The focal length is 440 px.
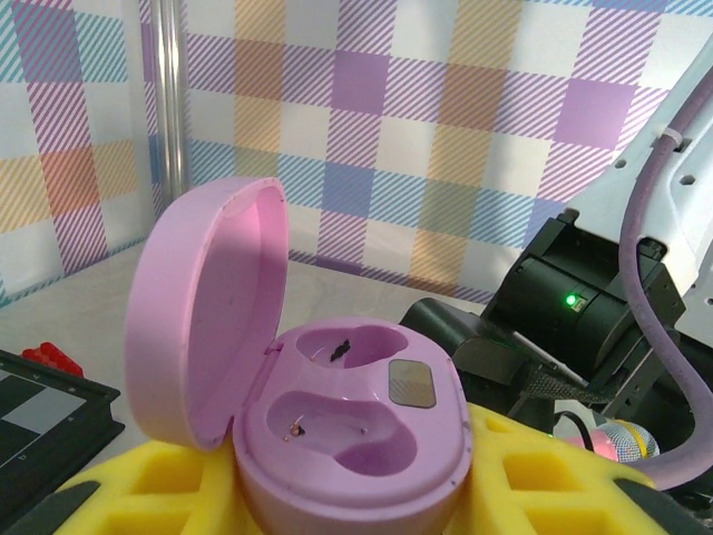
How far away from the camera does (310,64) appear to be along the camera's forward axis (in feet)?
2.316

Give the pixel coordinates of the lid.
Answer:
(201, 307)

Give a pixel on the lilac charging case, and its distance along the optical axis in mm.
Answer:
[354, 429], 73 mm

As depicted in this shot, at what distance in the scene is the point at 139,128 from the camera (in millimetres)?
747

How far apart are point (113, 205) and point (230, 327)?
74.3 cm

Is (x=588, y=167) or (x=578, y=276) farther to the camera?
(x=588, y=167)

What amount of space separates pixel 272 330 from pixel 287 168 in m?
0.721

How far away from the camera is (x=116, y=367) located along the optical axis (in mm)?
463

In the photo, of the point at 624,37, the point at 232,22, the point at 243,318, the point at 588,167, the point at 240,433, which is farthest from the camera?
the point at 232,22

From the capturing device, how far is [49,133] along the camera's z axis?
0.583 meters

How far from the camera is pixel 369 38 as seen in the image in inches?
26.33

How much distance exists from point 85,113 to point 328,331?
69.7cm

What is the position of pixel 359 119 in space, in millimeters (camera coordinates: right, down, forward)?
(15, -245, 719)

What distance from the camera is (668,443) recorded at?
410 millimetres

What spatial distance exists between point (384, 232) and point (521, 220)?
0.229m

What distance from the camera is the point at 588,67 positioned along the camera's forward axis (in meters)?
0.608

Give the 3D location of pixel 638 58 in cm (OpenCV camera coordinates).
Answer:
(39.3, -28.7, 59.0)

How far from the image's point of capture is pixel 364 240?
2.608ft

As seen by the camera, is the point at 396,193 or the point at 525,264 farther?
the point at 396,193
